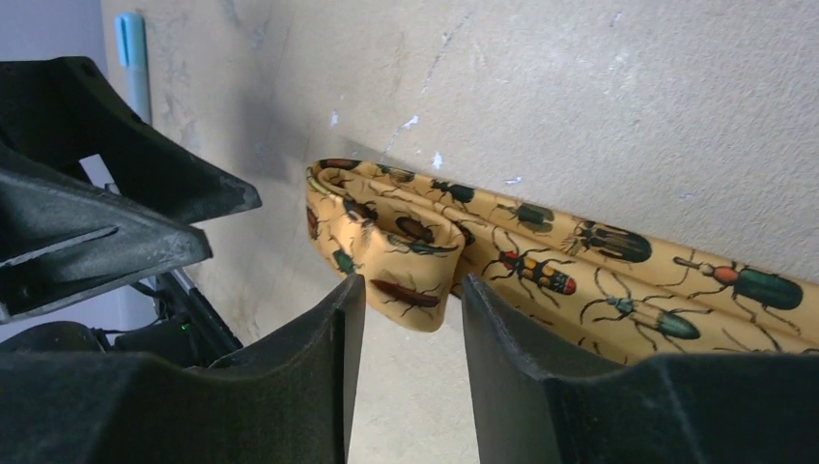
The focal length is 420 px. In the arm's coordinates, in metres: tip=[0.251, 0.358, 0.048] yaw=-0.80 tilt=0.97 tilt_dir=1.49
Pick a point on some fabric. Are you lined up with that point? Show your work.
Fabric: pixel (635, 295)
Going straight down, the gripper lands at: (412, 281)
Error right in the image ≈ 0.066 m
Error up in the image ≈ 0.004 m
Image right, in the arm's axes = (cos(yaw), sin(yaw)) = (cos(-0.80), sin(-0.80)) = (0.697, -0.717)
Image up, in the arm's axes = (-sin(yaw), cos(yaw)) = (0.717, 0.697)
Move = error right × image right + error up × image up = 0.066 × (0.697, -0.717) + 0.004 × (0.717, 0.697) = (0.049, -0.045) m
Goal = tip + move = (0.251, 0.358) + (0.049, -0.045) = (0.300, 0.313) m
Length of the move = √(0.049² + (-0.045)²) = 0.067 m
Lined up (within 0.02 m)? 0.067 ≥ 0.02, so no
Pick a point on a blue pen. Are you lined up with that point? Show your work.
Blue pen: pixel (134, 34)
Going straight down, the gripper lands at: (412, 281)
Error right in the image ≈ -0.353 m
Error up in the image ≈ 0.142 m
Image right, in the arm's axes = (cos(yaw), sin(yaw)) = (cos(-0.80), sin(-0.80)) = (0.697, -0.717)
Image up, in the arm's axes = (-sin(yaw), cos(yaw)) = (0.717, 0.697)
Move = error right × image right + error up × image up = -0.353 × (0.697, -0.717) + 0.142 × (0.717, 0.697) = (-0.144, 0.352) m
Goal = tip + move = (0.251, 0.358) + (-0.144, 0.352) = (0.107, 0.710) m
Length of the move = √((-0.144)² + 0.352²) = 0.380 m
Lined up (within 0.02 m)? 0.380 ≥ 0.02, so no
